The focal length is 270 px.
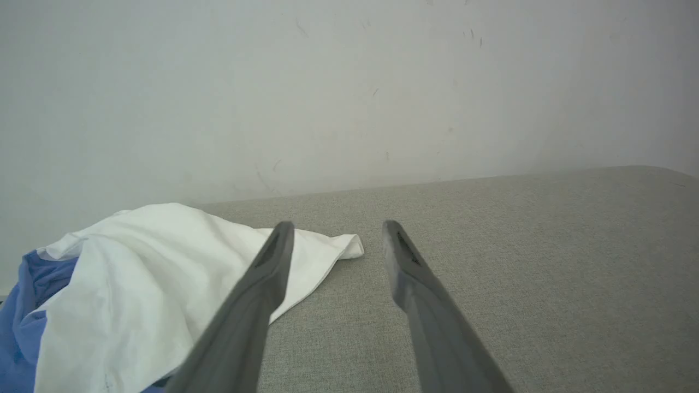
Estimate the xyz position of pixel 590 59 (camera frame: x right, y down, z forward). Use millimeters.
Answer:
(450, -281, 472)

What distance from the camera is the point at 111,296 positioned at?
21.4cm

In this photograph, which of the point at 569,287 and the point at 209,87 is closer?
the point at 569,287

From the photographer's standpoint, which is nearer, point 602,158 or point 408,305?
point 408,305

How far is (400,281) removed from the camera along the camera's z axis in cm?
8.8

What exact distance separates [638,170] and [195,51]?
0.788 m

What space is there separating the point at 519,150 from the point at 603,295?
0.416 meters

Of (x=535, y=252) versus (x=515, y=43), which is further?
(x=515, y=43)

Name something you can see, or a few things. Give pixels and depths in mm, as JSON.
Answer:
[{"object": "garment", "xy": [137, 284], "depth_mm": 220}]

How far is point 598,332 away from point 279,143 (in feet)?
1.704

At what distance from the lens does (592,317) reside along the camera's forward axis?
0.731 feet

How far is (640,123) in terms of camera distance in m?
0.558

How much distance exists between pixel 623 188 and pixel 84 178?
983 millimetres

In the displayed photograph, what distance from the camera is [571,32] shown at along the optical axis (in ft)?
1.456

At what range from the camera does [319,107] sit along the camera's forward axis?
49.0 centimetres

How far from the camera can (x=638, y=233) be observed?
0.306 meters

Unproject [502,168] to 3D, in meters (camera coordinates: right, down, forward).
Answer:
(0.346, -0.092, 0.595)

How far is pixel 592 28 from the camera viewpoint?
44.1 cm
